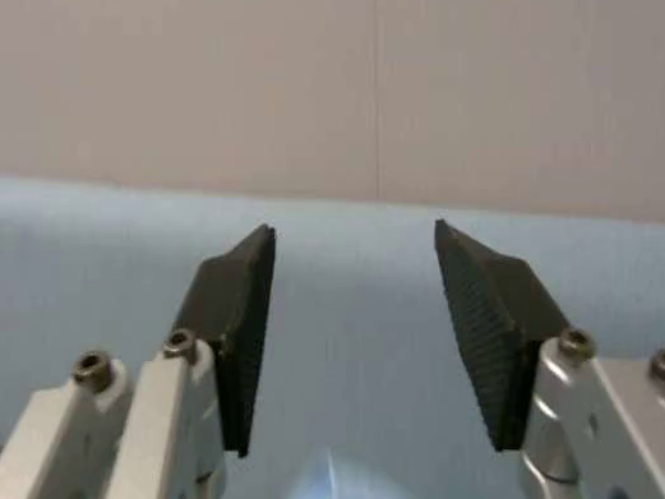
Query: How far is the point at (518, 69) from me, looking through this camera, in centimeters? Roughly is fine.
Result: Roughly 39 cm from the viewpoint.
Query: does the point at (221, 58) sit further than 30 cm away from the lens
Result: yes
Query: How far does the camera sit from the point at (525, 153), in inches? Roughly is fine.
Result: 16 in from the camera.
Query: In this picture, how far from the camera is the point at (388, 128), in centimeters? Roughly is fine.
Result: Approximately 45 cm.
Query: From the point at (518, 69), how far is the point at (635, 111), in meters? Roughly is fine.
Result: My estimate is 0.10 m.
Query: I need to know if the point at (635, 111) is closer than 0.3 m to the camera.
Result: no
